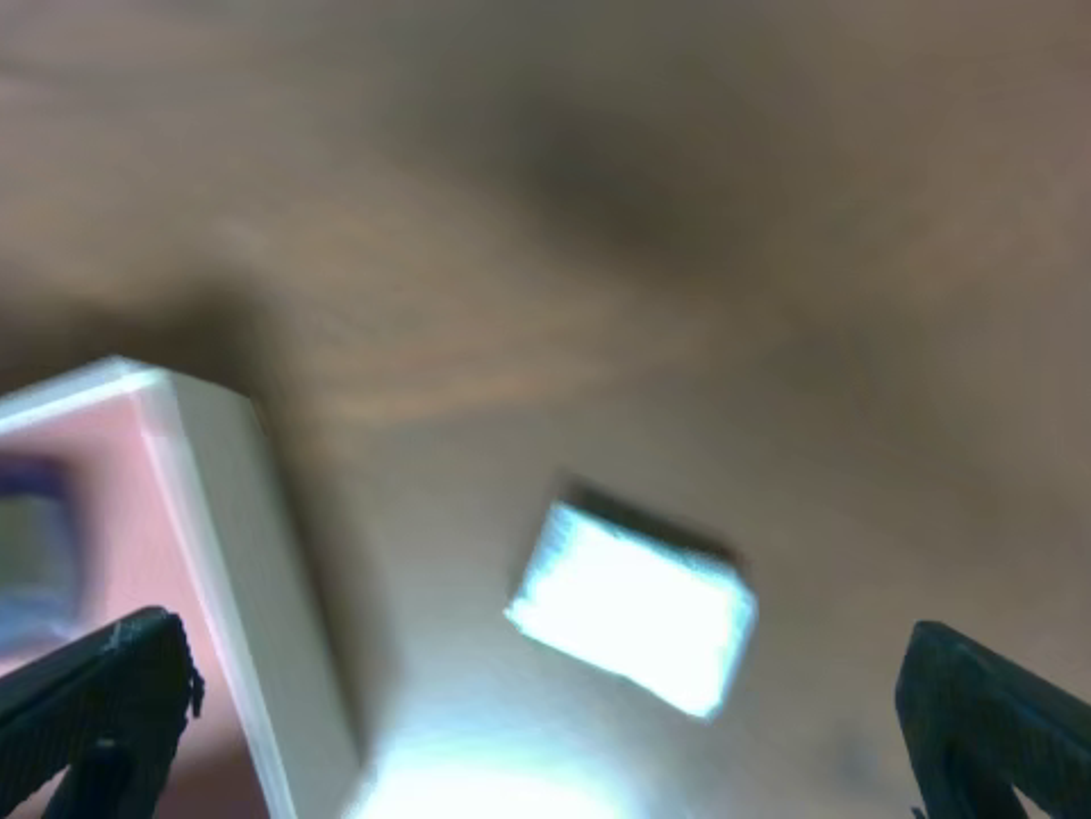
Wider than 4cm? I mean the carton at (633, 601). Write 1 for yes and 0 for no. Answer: 1
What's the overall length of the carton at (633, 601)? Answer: around 10.7cm
